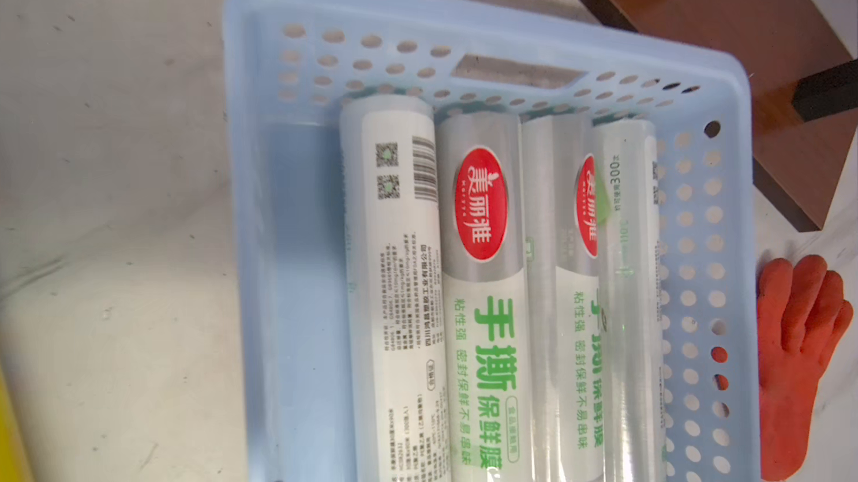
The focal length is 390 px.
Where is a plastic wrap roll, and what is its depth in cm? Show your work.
Pixel: (393, 244)
Edge pixels: (352, 369), (444, 365)
Size in pixels = sqrt((444 - 352)**2 + (369 - 365)**2) = 92 px
Actual size ~ 4.5 cm
Depth = focal length * actual size / size in pixels = 390 * 4.5 / 92 = 19.1 cm
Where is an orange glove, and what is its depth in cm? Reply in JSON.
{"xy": [805, 316], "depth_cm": 33.4}
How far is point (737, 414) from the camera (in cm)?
21.4
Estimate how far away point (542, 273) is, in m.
0.208
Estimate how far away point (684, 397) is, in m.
0.237
